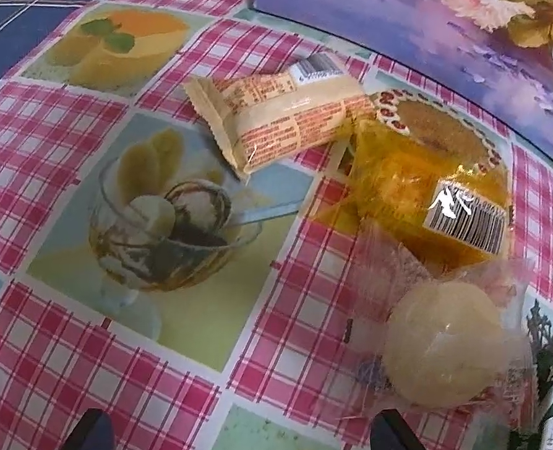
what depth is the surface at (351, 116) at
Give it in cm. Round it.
20 centimetres or so.

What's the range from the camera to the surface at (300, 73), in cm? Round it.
19 centimetres or so.

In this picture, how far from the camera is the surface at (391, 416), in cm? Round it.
About 10 centimetres from the camera.

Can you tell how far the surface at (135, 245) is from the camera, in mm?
It's about 175 millimetres away.

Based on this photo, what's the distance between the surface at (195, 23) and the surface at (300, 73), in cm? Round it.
The distance is about 14 centimetres.

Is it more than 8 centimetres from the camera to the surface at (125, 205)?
Yes

